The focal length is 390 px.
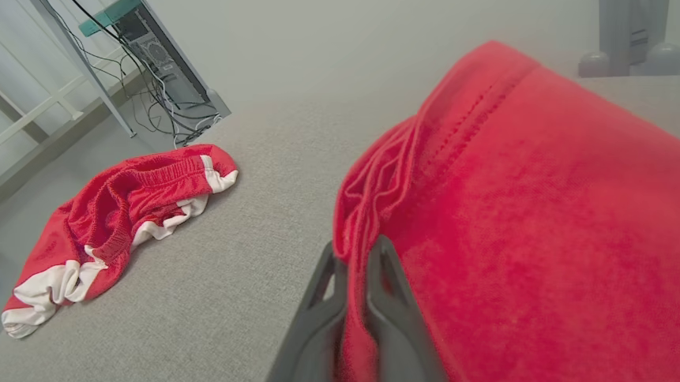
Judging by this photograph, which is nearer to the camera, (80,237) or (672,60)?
(80,237)

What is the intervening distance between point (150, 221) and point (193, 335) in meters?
0.14

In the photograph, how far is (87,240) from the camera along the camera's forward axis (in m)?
0.36

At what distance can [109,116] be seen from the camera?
224.0cm

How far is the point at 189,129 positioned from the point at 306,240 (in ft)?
5.17

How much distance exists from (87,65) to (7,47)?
698 millimetres

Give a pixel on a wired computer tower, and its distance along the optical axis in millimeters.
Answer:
(152, 54), 1489 millimeters

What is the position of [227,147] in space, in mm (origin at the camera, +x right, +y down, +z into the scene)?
(-130, -49, 453)

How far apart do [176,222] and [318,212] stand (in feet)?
0.48

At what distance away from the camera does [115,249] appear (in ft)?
1.11

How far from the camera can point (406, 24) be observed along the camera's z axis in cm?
64.0

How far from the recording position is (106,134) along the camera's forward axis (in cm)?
207.0

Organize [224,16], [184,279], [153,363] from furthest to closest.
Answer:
1. [224,16]
2. [184,279]
3. [153,363]

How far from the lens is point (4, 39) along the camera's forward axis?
1.89 metres

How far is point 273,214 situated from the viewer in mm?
304

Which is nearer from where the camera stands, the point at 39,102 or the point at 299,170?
the point at 299,170

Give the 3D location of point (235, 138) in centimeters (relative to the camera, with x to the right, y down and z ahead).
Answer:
(-12.3, -6.2, 46.7)

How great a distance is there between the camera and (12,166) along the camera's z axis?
79.89 inches
